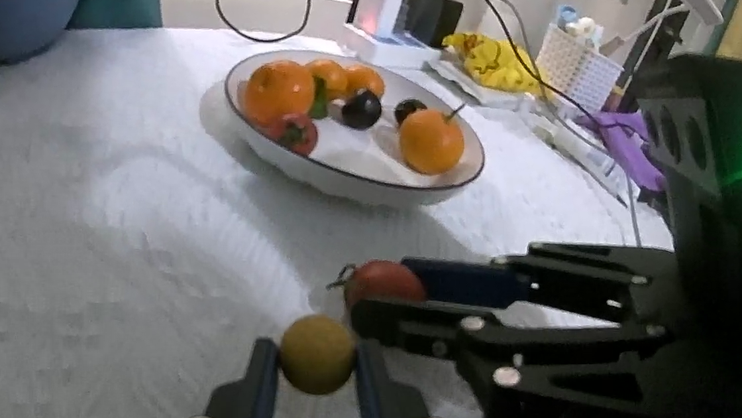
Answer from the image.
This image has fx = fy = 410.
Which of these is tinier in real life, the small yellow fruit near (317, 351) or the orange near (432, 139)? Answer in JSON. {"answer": "small yellow fruit"}
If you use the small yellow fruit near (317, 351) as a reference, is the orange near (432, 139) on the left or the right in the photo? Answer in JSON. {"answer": "right"}
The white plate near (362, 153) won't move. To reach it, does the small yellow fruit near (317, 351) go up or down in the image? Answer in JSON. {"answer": "up"}
